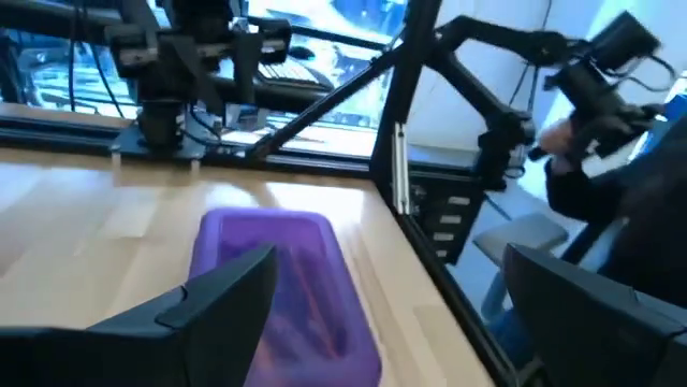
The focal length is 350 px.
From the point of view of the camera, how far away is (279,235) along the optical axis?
372mm

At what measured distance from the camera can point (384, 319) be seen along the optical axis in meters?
0.355

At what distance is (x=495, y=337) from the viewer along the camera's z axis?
36.2cm

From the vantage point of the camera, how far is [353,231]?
48.6cm

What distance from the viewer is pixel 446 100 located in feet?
9.908

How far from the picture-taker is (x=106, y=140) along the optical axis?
20.77 inches

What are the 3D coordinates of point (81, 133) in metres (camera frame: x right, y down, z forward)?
(-0.414, -0.099, 0.535)

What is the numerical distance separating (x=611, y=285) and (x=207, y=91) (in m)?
0.354

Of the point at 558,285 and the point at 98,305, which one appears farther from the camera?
the point at 98,305

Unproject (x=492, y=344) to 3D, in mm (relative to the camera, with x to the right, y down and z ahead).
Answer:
(149, 151, 353)

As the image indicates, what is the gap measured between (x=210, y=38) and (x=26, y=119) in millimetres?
390

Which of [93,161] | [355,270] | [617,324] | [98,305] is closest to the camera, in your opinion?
[617,324]

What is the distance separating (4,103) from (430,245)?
73.0cm

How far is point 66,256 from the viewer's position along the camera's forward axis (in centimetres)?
33.7

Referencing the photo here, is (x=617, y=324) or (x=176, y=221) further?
(x=176, y=221)

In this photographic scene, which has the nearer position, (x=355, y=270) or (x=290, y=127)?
(x=355, y=270)

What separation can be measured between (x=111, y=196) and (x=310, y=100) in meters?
0.506

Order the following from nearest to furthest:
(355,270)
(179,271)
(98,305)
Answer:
(98,305) < (179,271) < (355,270)

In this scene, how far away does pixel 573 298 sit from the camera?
0.075 metres

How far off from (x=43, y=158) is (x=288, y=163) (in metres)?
0.341

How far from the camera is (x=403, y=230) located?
522mm

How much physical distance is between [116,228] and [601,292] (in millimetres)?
443

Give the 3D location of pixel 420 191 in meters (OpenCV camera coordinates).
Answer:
(0.142, -0.010, 0.672)
